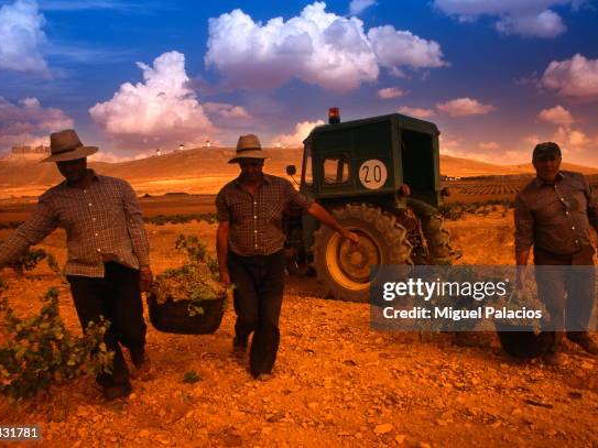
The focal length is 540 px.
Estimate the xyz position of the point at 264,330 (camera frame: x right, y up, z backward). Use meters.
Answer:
(-0.29, -0.92, -4.68)

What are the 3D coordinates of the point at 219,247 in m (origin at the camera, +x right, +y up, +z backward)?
(-0.70, -0.20, -4.76)

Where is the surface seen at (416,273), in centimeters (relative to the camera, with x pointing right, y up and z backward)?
(172, -72, -786)

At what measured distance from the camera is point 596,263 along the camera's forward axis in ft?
31.4

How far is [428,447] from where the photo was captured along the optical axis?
3416mm

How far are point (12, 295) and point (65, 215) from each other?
18.1ft

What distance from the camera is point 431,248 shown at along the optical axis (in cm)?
857

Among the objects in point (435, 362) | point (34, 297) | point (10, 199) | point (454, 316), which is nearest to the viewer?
point (435, 362)

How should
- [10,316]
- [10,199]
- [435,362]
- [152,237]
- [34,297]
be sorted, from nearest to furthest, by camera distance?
1. [10,316]
2. [435,362]
3. [34,297]
4. [152,237]
5. [10,199]

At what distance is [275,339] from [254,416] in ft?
2.81

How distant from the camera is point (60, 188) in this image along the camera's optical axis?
4051 millimetres

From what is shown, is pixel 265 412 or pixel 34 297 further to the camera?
pixel 34 297

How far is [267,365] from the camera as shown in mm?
4682

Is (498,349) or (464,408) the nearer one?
(464,408)

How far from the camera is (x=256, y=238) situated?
4649 millimetres

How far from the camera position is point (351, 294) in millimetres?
7702

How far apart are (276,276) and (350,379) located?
1.08 m

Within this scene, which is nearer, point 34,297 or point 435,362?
point 435,362

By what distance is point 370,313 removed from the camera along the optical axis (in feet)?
23.1

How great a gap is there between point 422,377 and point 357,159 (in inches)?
152

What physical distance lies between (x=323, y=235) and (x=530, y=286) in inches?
121

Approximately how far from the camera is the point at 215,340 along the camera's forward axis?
5898 mm

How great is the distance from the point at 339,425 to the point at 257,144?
237cm
